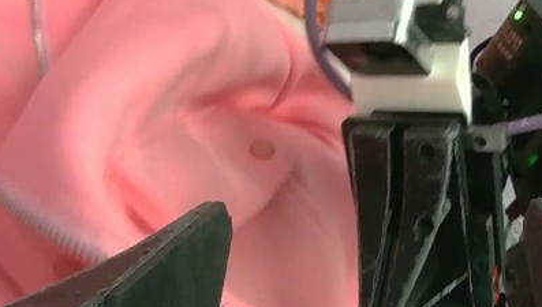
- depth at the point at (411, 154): 10 in
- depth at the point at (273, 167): 16 in
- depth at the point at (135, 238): 9 in
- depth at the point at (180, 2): 14 in
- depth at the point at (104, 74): 11 in
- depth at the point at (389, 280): 10 in
